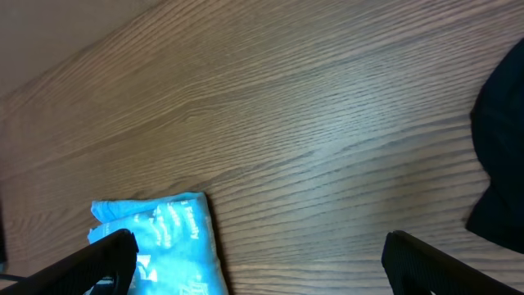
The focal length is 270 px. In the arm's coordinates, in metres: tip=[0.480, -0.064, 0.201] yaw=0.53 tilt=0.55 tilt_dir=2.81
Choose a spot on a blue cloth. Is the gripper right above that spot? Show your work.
Blue cloth: pixel (168, 221)
Spot straight below the gripper: (332, 175)
Error right in the image ≈ -0.196 m
Error up in the image ≈ -0.066 m
Image right, in the arm's axes = (cos(yaw), sin(yaw)) = (cos(0.53), sin(0.53)) = (0.863, 0.506)
Image up, in the arm's axes = (-sin(yaw), cos(yaw)) = (-0.506, 0.863)
Move = error right * image right + error up * image up = -0.196 * (0.863, 0.506) + (-0.066) * (-0.506, 0.863) = (-0.136, -0.156) m
New position = tip + move = (0.480, -0.064) + (-0.136, -0.156) = (0.344, -0.220) m
Distance to move = sqrt((-0.136)^2 + (-0.156)^2) = 0.207 m
Lined up (within 0.02 m)? 0.207 >= 0.02, so no
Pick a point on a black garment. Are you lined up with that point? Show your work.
Black garment: pixel (495, 221)
Spot straight below the gripper: (332, 175)
Error right in the image ≈ 0.140 m
Error up in the image ≈ -0.031 m
Image right, in the arm's axes = (cos(yaw), sin(yaw)) = (cos(0.53), sin(0.53)) = (0.863, 0.506)
Image up, in the arm's axes = (-sin(yaw), cos(yaw)) = (-0.506, 0.863)
Move = error right * image right + error up * image up = 0.140 * (0.863, 0.506) + (-0.031) * (-0.506, 0.863) = (0.137, 0.044) m
New position = tip + move = (0.480, -0.064) + (0.137, 0.044) = (0.617, -0.020) m
Distance to move = sqrt(0.137^2 + 0.044^2) = 0.144 m
Lined up (within 0.02 m)? 0.144 >= 0.02, so no
